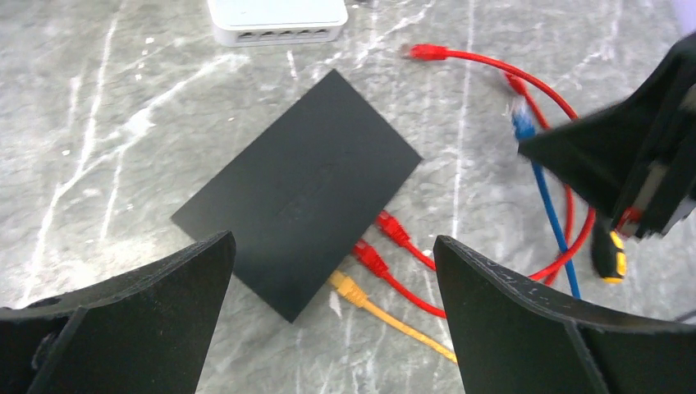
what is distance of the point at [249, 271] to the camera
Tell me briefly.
Roughly 21.9 cm.

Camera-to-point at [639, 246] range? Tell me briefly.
Maybe 39.4 cm.

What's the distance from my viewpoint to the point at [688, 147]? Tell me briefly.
15.3 cm, roughly.

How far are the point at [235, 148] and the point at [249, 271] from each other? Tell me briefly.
~9.1 cm

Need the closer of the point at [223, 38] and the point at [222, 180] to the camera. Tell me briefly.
Should be the point at [222, 180].

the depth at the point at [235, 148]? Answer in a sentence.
The depth is 25.6 cm.

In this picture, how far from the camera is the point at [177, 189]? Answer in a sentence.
It's 23.7 cm away.

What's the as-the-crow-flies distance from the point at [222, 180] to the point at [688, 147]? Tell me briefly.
About 23.8 cm.

